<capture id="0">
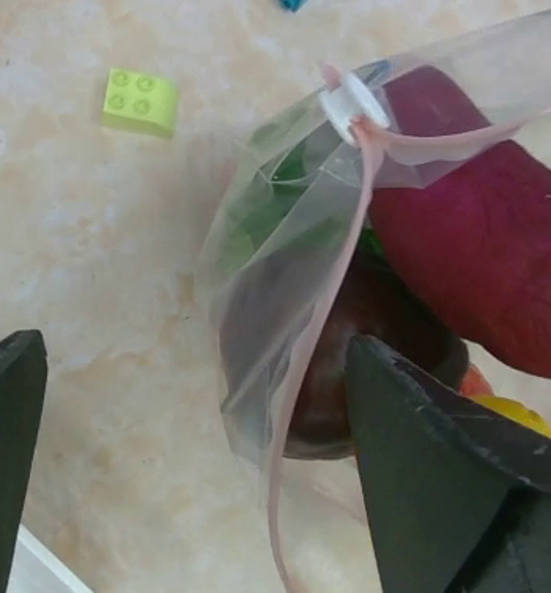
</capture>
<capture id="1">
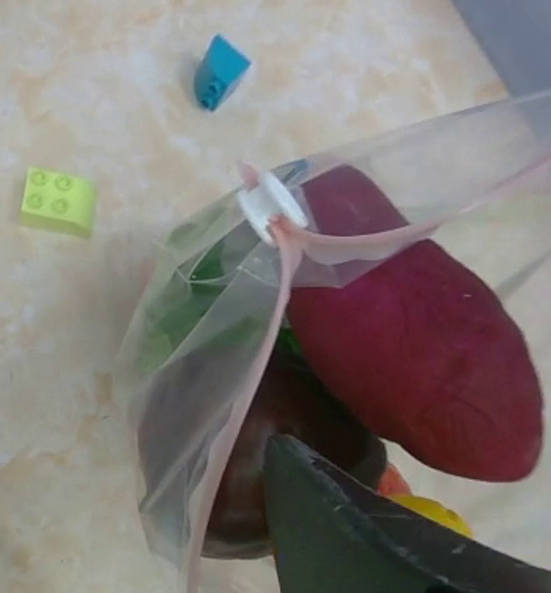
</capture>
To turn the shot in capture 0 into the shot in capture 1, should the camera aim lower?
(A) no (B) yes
A
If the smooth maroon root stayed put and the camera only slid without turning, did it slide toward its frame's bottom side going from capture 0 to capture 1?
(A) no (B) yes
A
